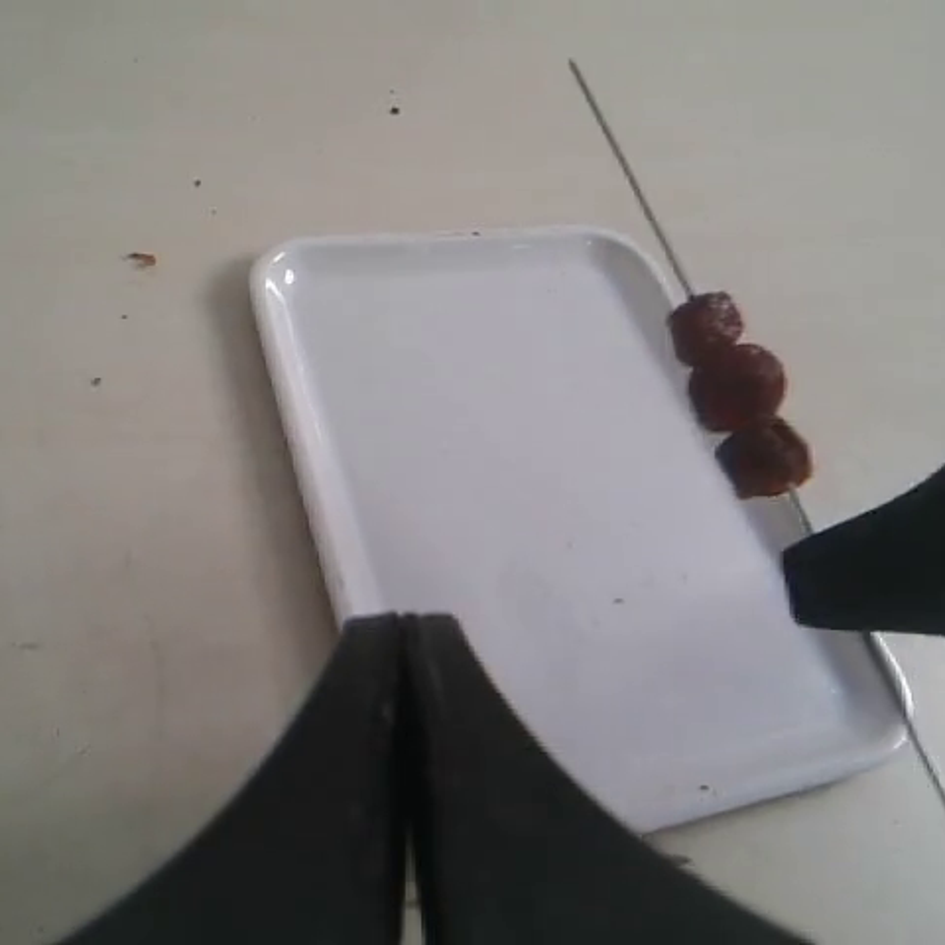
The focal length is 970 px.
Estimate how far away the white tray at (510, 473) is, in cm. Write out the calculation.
Physical span ≈ 26.4 cm
Edges: (373, 237), (718, 811)
Span in pixels = √((718 - 373)² + (811 - 237)²) = 670 px
Depth = focal length · physical span / span in pixels = 970 · 26.4 / 670 = 38.2 cm
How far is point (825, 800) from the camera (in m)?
0.321
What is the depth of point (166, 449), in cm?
35.0
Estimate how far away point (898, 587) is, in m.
0.188
